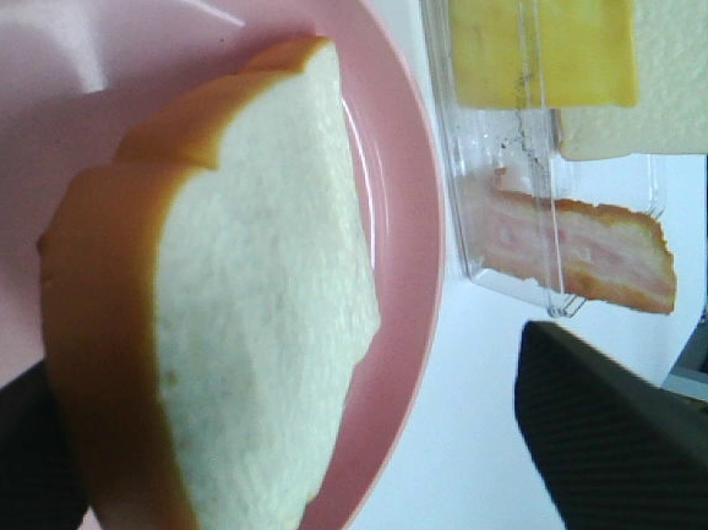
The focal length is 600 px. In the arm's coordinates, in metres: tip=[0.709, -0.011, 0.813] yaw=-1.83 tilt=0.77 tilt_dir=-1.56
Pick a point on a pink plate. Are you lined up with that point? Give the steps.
Pink plate: pixel (59, 43)
Where the gripper would land if it went straight down: (131, 284)
Error right in the picture: about -0.018 m
Error up in the picture: about 0.065 m
Picture right, in the arm's axes = (cos(yaw), sin(yaw)) = (cos(-1.83), sin(-1.83)) = (-0.256, -0.967)
Picture up, in the arm's axes = (-sin(yaw), cos(yaw)) = (0.967, -0.256)
Move = error right * picture right + error up * picture up = -0.018 * (-0.256, -0.967) + 0.065 * (0.967, -0.256) = (0.067, 0.001) m
New position = tip + move = (0.709, -0.011) + (0.067, 0.001) = (0.776, -0.010) m
Length of the move = sqrt(0.067^2 + 0.001^2) = 0.067 m
Lined up (within 0.02 m)? 0.067 >= 0.02, so no
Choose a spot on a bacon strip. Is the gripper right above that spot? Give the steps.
Bacon strip: pixel (616, 260)
Where the gripper would land if it went straight down: (131, 284)
Error right in the picture: about 0.162 m
Error up in the picture: about -0.005 m (measured in the arm's xy plane; from this camera angle, the point appears above the landing spot)
Picture right, in the arm's axes = (cos(yaw), sin(yaw)) = (cos(-1.83), sin(-1.83)) = (-0.256, -0.967)
Picture up, in the arm's axes = (-sin(yaw), cos(yaw)) = (0.967, -0.256)
Move = error right * picture right + error up * picture up = 0.162 * (-0.256, -0.967) + (-0.005) * (0.967, -0.256) = (-0.046, -0.155) m
New position = tip + move = (0.709, -0.011) + (-0.046, -0.155) = (0.663, -0.166) m
Length of the move = sqrt((-0.046)^2 + (-0.155)^2) = 0.162 m
Lined up (within 0.02 m)? 0.162 >= 0.02, so no
